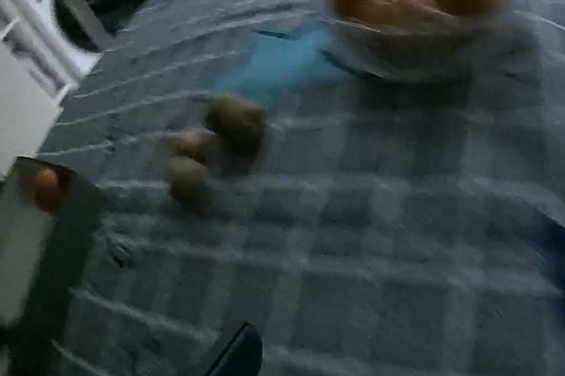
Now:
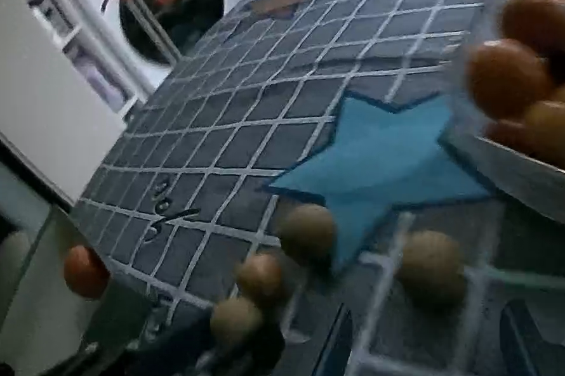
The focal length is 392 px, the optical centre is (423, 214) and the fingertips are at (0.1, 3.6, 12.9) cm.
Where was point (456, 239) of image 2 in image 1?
[329, 104]
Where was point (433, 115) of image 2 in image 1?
[318, 36]
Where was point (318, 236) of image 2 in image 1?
[233, 112]
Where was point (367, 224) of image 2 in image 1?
[269, 106]
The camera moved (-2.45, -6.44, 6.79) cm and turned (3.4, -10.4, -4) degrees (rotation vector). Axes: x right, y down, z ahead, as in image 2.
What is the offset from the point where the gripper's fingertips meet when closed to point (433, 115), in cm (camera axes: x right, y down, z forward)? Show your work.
Match in image 1: (318, 36)
Lens distortion: too large to triangulate
Depth by eye ≈ 20.6 cm
Right of the camera = (x − centre x) × depth / focal length = (433 − 423) × 20.6 / 392 = 0.5 cm
Down from the camera = (y − centre y) × depth / focal length = (115 − 214) × 20.6 / 392 = -5.2 cm
From the fingertips = (right, down, depth) − fingertips = (0.5, -5.2, 20.6) − (0.1, 3.6, 12.9) = (0.4, -8.8, 7.7) cm
Between the fingers? no
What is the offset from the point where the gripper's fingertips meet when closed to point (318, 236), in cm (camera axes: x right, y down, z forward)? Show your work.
Match in image 1: (233, 112)
Lens distortion: too large to triangulate
Depth by eye ≈ 16.1 cm
Right of the camera = (x − centre x) × depth / focal length = (318 − 423) × 16.1 / 392 = -4.3 cm
Down from the camera = (y − centre y) × depth / focal length = (236 − 214) × 16.1 / 392 = 0.9 cm
From the fingertips = (right, down, depth) − fingertips = (-4.3, 0.9, 16.1) − (0.1, 3.6, 12.9) = (-4.4, -2.7, 3.2) cm
Between the fingers? no
